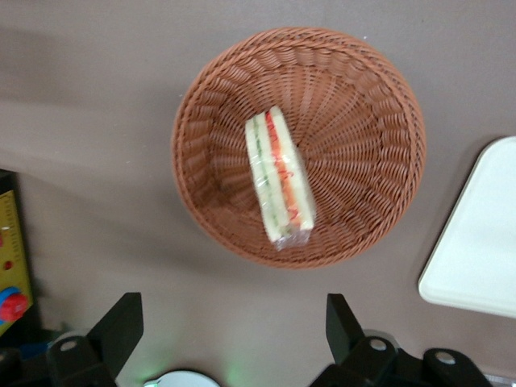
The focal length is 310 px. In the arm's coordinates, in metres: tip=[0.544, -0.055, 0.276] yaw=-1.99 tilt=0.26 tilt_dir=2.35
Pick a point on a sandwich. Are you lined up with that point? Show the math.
Sandwich: pixel (280, 180)
Where the gripper would land: (264, 176)
Offset right in the image ~ 0.017 m
Offset up in the image ~ -0.001 m
Image right, in the arm's axes = (cos(yaw), sin(yaw)) = (cos(-1.99), sin(-1.99)) = (-0.407, -0.913)
Image up, in the arm's axes = (-sin(yaw), cos(yaw)) = (0.913, -0.407)
Move = offset right * image right + offset up * image up = 0.017 * (-0.407, -0.913) + (-0.001) * (0.913, -0.407) = (-0.008, -0.015) m
New position = tip + move = (0.544, -0.055) + (-0.008, -0.015) = (0.536, -0.070) m
Length of the move = sqrt((-0.008)**2 + (-0.015)**2) = 0.017 m
Lined up (within 0.02 m)? 0.017 < 0.02, so yes
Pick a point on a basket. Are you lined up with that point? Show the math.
Basket: pixel (355, 89)
Where the gripper would land: (264, 176)
Offset right in the image ~ 0.101 m
Offset up in the image ~ 0.085 m
Image right, in the arm's axes = (cos(yaw), sin(yaw)) = (cos(-1.99), sin(-1.99)) = (-0.407, -0.913)
Image up, in the arm's axes = (-sin(yaw), cos(yaw)) = (0.913, -0.407)
Move = offset right * image right + offset up * image up = 0.101 * (-0.407, -0.913) + 0.085 * (0.913, -0.407) = (0.036, -0.127) m
New position = tip + move = (0.544, -0.055) + (0.036, -0.127) = (0.580, -0.182) m
Length of the move = sqrt(0.036**2 + (-0.127)**2) = 0.132 m
Lined up (within 0.02 m)? 0.132 >= 0.02, so no
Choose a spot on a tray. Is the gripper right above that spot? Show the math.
Tray: pixel (476, 251)
Where the gripper would land: (264, 176)
Offset right in the image ~ 0.304 m
Offset up in the image ~ -0.141 m
Image right, in the arm's axes = (cos(yaw), sin(yaw)) = (cos(-1.99), sin(-1.99)) = (-0.407, -0.913)
Image up, in the arm's axes = (-sin(yaw), cos(yaw)) = (0.913, -0.407)
Move = offset right * image right + offset up * image up = 0.304 * (-0.407, -0.913) + (-0.141) * (0.913, -0.407) = (-0.252, -0.220) m
New position = tip + move = (0.544, -0.055) + (-0.252, -0.220) = (0.292, -0.275) m
Length of the move = sqrt((-0.252)**2 + (-0.220)**2) = 0.335 m
Lined up (within 0.02 m)? 0.335 >= 0.02, so no
